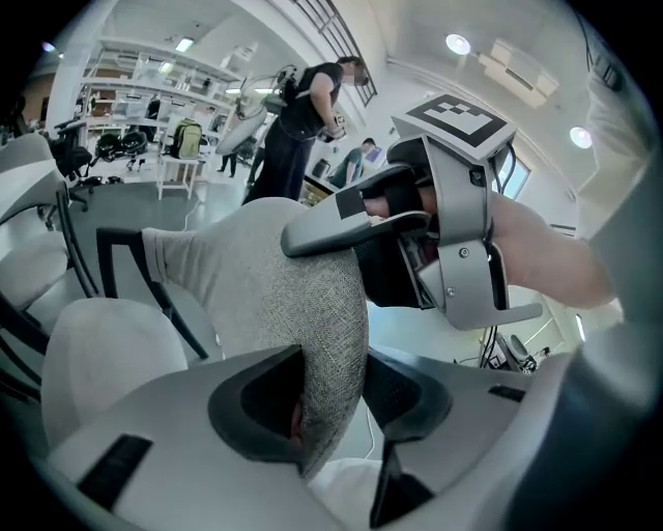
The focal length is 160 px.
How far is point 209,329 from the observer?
2.195 ft

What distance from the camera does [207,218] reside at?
1.312m

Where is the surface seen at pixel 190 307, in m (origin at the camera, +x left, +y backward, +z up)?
(0.767, -0.679, -0.216)

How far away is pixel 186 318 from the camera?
0.628m

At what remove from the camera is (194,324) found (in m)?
0.635

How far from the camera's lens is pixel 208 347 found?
23.60 inches

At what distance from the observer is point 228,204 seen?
1.744 m

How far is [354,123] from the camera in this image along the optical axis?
319.1 cm

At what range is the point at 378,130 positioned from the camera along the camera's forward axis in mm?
3266

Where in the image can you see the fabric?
(281, 280)
